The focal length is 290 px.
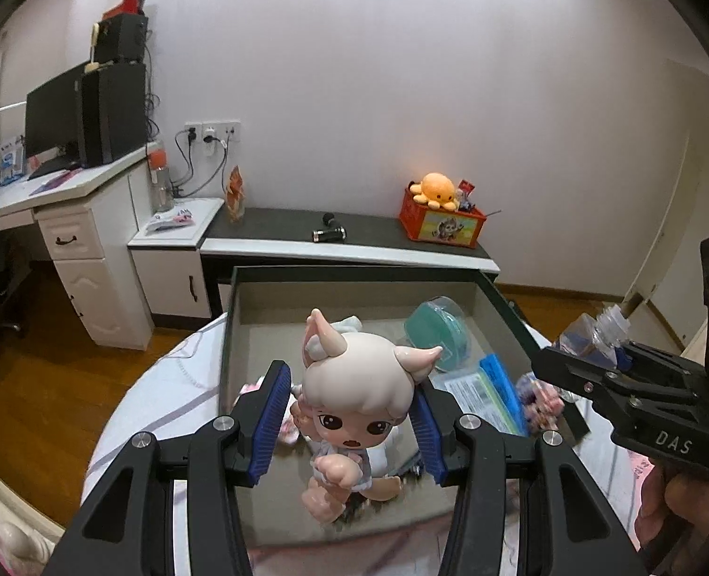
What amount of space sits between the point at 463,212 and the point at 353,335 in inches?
48.08

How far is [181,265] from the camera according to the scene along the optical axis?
0.912 metres

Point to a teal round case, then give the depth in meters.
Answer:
[437,331], 0.262 meters

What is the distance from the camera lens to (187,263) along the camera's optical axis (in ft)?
2.978

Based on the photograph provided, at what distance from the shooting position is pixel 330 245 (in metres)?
1.032

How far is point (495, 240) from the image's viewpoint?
150.0 centimetres

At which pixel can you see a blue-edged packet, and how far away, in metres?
(484, 397), 0.215 metres

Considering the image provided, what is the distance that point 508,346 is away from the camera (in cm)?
28.3

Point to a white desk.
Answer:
(68, 185)

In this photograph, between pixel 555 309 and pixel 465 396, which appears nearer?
pixel 465 396

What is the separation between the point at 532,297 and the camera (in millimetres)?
1793

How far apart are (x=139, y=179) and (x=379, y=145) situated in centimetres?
99.1

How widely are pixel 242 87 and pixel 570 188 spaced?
5.943 ft

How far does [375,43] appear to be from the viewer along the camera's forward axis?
2.745ft

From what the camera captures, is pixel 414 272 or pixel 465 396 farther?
pixel 414 272

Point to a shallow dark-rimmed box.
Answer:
(350, 273)

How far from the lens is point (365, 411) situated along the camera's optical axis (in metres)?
0.085

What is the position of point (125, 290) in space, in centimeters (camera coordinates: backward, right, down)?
(-82.8, -84.4, 0.5)

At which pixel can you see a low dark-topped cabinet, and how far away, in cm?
[350,237], 110.9 cm

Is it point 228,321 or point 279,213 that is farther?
point 279,213

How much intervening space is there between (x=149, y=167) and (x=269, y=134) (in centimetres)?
52.0

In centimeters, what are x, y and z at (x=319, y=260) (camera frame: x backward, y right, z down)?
(-97.9, -12.1, -9.5)
